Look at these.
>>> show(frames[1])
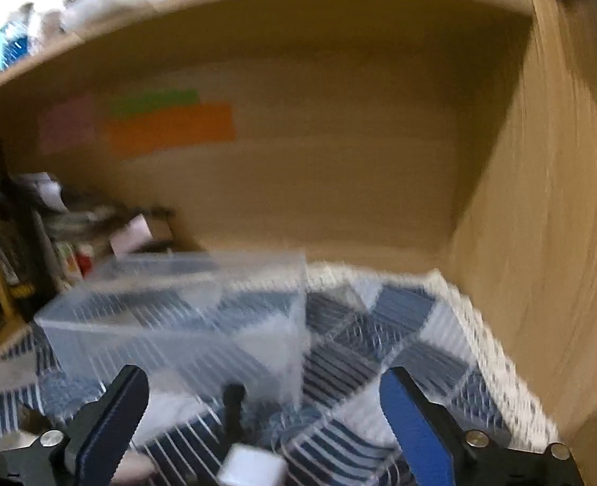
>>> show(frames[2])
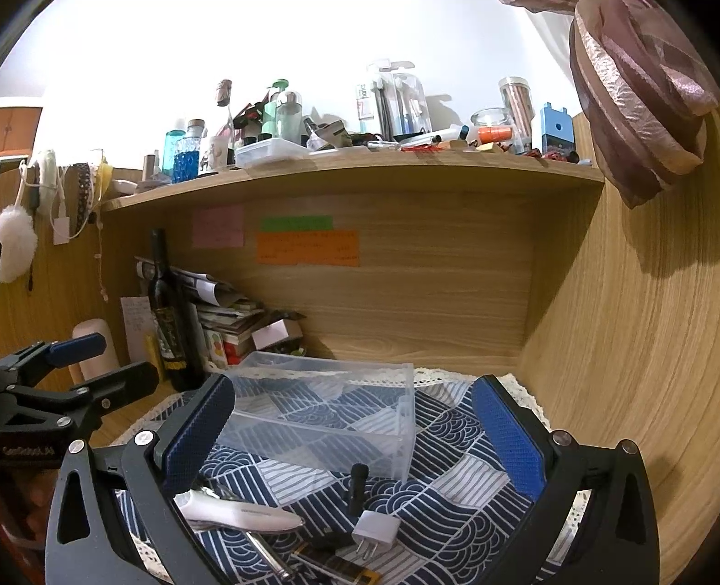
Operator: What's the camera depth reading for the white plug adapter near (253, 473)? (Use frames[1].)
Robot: Estimated at 15 centimetres.
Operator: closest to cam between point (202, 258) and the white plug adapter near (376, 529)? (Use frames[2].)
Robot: The white plug adapter near (376, 529) is closest.
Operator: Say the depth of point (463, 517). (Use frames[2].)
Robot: 20 centimetres from the camera.
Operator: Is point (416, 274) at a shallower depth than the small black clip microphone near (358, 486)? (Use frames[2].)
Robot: No
